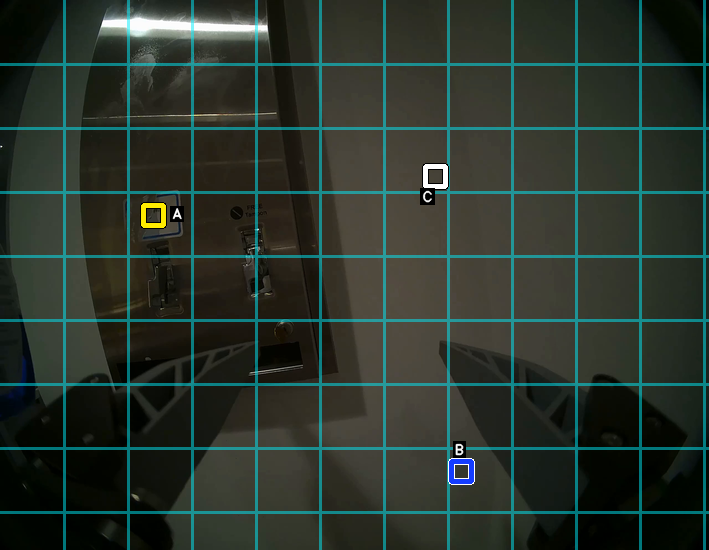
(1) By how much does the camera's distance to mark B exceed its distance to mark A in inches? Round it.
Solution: 4 in.
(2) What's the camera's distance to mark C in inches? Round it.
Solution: 15 in.
